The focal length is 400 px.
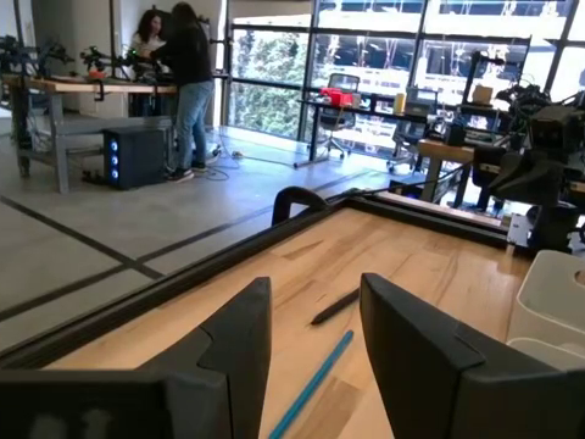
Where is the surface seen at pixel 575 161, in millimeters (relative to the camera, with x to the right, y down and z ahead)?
(350, -71, 498)

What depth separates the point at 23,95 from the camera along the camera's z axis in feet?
11.128

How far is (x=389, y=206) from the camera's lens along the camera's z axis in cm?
80.9

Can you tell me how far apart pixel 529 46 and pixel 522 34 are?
0.754ft

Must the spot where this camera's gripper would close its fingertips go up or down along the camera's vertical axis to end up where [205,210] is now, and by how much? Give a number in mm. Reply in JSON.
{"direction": "up", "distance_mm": 94}

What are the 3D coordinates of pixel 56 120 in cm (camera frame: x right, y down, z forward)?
(-198.9, -83.7, 324.4)

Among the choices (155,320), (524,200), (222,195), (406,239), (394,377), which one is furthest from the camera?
(222,195)

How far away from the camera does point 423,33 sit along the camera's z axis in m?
4.247

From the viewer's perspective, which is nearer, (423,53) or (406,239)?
(406,239)

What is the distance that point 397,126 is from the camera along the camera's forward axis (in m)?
4.593

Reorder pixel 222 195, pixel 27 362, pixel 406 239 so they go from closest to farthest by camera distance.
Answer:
pixel 27 362
pixel 406 239
pixel 222 195

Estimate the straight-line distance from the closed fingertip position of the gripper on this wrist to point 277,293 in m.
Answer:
0.367

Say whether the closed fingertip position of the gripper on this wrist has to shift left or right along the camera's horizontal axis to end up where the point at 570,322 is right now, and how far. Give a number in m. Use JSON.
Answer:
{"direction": "right", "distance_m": 0.314}

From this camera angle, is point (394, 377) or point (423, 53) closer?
point (394, 377)

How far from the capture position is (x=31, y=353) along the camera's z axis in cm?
31.0

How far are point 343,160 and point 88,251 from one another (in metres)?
3.470

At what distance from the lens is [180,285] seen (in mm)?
444

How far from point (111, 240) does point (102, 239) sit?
0.200ft

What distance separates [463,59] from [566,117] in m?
4.217

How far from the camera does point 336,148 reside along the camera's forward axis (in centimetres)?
504.1

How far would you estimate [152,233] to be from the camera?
106.54 inches

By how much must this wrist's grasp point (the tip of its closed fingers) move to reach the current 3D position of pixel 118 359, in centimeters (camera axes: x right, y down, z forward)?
(-15.7, 10.0, 22.4)

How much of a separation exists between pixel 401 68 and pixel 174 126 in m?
2.548

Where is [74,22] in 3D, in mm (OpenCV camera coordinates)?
(-2740, -2476, 4857)

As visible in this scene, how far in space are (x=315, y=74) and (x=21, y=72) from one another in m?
3.078

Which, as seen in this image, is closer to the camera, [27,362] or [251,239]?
[27,362]

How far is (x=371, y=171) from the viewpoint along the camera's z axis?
4.788 meters
